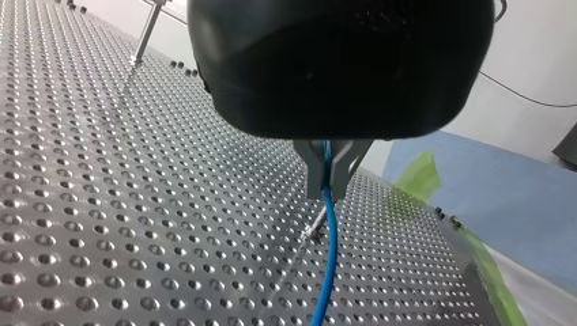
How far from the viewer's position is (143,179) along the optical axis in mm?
303

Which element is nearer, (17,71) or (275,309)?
(275,309)

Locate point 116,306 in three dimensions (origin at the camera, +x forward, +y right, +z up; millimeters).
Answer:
(188, -80, -59)

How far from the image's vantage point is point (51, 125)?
30.7 cm

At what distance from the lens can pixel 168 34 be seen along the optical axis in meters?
1.21

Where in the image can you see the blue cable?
[330, 258]

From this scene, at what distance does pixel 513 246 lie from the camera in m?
0.87

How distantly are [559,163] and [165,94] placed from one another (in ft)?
4.04

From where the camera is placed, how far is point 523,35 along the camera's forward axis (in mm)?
1191

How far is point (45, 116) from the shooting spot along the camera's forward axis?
316mm

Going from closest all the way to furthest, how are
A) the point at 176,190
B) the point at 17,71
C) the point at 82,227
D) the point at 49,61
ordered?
1. the point at 82,227
2. the point at 176,190
3. the point at 17,71
4. the point at 49,61

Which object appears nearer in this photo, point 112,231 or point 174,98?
point 112,231

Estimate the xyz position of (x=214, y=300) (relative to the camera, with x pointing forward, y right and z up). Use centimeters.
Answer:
(22.2, -4.2, -6.7)

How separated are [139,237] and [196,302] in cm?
5.5

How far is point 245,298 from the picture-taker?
238 millimetres

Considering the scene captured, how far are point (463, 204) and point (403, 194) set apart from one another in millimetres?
324

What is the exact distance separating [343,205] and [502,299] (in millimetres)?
205

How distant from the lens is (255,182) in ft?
1.34
